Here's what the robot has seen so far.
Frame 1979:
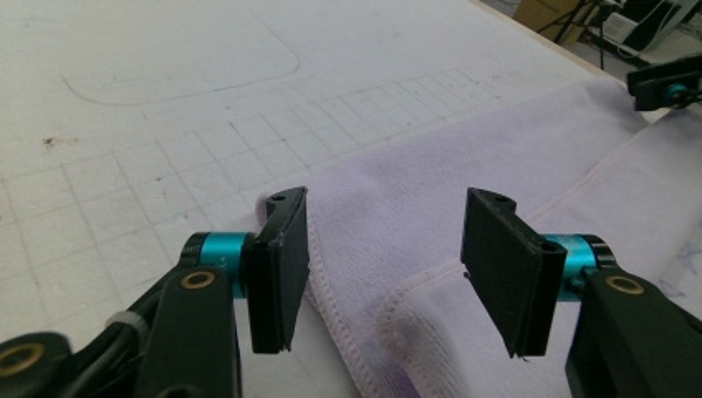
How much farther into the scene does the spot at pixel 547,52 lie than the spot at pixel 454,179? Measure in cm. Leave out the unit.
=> 20.7
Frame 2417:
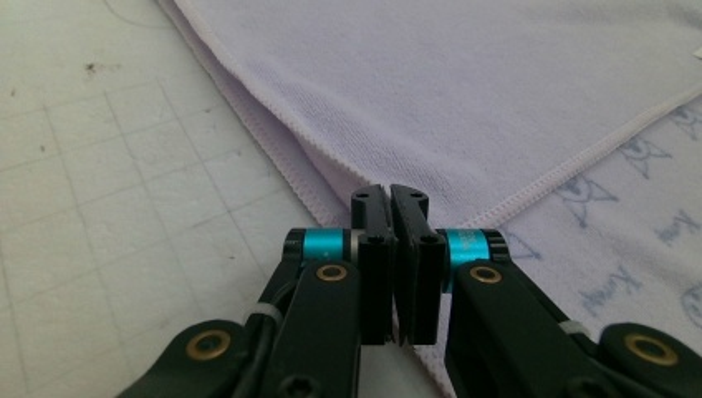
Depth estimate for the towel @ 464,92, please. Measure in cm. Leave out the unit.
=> 17.7
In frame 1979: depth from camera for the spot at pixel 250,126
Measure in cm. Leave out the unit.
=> 20.3
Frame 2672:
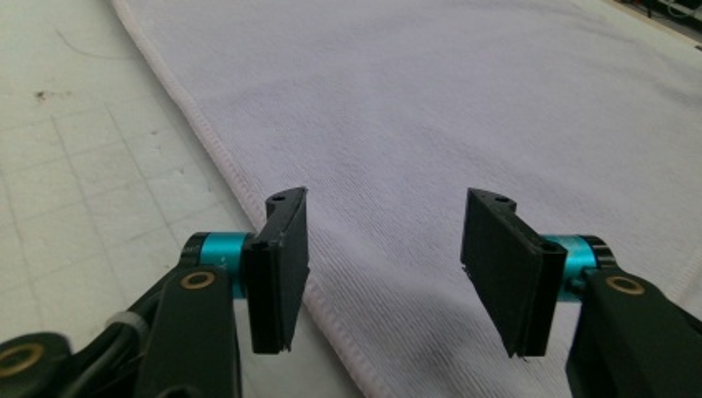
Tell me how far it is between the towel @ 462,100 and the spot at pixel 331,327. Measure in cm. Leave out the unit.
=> 15.5
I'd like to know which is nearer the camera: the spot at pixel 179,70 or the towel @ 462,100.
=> spot at pixel 179,70
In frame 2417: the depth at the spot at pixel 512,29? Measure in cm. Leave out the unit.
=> 22.2
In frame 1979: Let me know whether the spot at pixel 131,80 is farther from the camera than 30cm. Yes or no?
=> No.
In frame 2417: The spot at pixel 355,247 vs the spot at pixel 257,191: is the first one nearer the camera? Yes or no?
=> Yes.
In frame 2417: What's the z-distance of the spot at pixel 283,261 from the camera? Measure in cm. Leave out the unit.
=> 8.1
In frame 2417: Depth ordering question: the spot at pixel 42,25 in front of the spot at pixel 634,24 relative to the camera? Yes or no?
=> Yes.
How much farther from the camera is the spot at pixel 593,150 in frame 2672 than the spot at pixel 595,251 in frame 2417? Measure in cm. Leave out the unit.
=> 6.7
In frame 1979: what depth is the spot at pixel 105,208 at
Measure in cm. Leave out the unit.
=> 14.7
